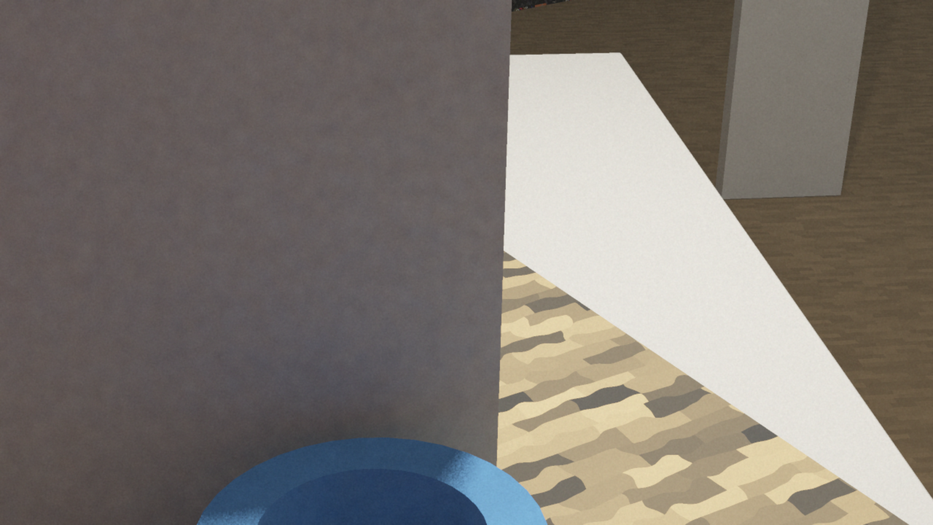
What's the z-distance of the spot at pixel (174,253) from the camera?
Answer: 0.475 m.
What's the z-distance of the spot at pixel (281,91) from the camera?
Answer: 0.458 m.
What's the z-distance of the spot at pixel (896,104) from the camera?
Answer: 3.108 m.
